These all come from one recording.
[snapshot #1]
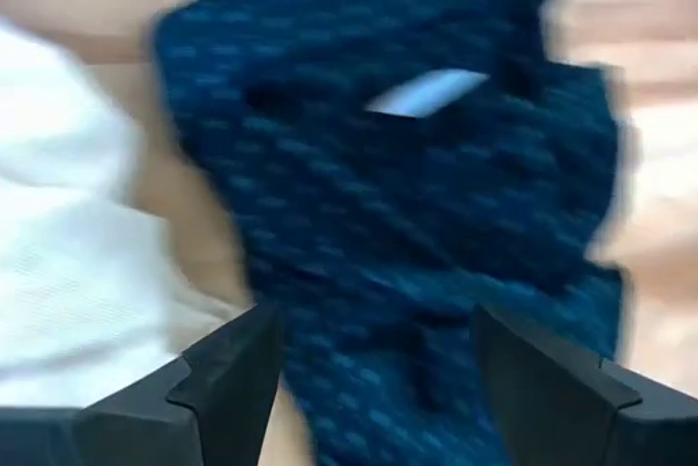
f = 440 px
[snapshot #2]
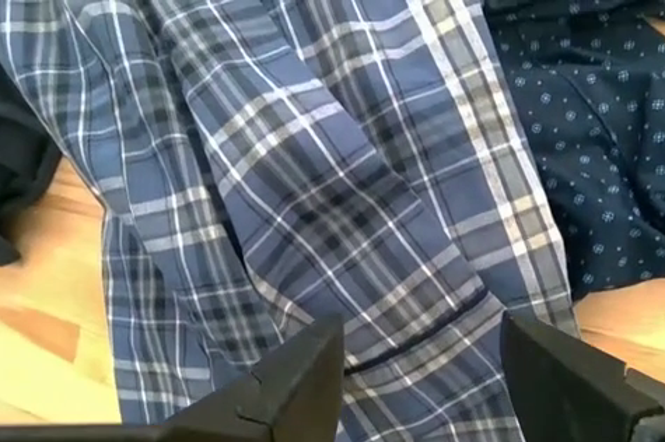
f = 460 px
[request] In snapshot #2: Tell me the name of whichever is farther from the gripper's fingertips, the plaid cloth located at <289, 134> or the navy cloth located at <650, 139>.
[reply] The navy cloth.
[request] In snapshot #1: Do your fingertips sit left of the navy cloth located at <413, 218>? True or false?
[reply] True.
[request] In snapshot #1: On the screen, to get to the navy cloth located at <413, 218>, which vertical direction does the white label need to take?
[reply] Down.
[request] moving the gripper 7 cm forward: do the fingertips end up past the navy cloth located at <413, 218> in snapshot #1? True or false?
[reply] False.
